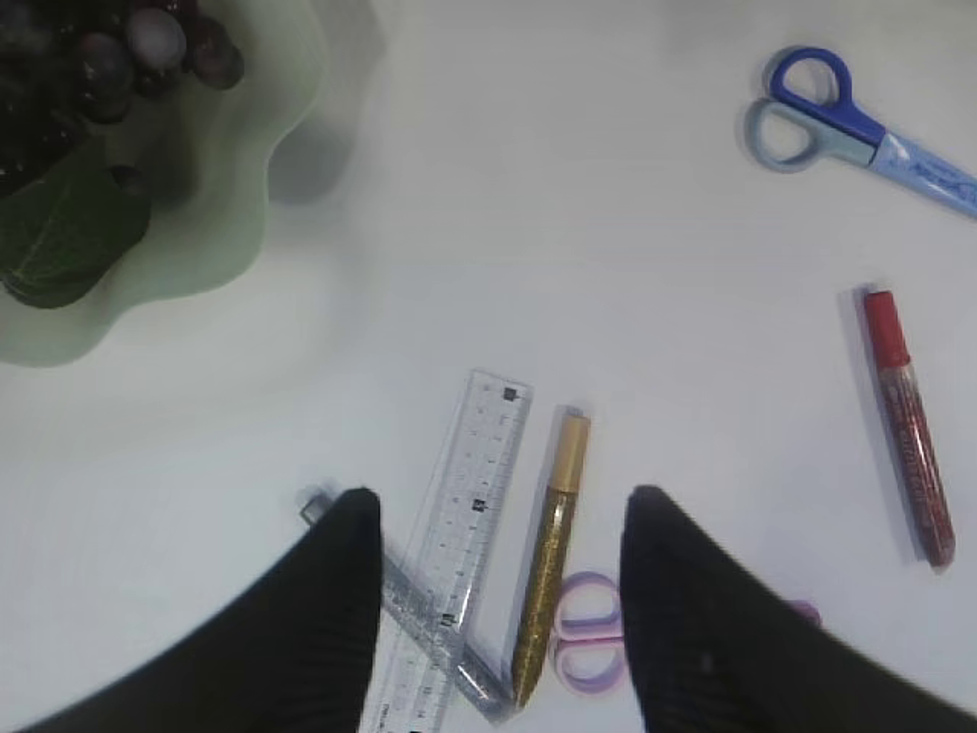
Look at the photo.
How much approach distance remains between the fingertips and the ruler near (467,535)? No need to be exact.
Approximately 7 in
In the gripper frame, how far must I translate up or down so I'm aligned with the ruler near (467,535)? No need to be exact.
5 in down
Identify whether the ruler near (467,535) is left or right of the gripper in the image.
Left
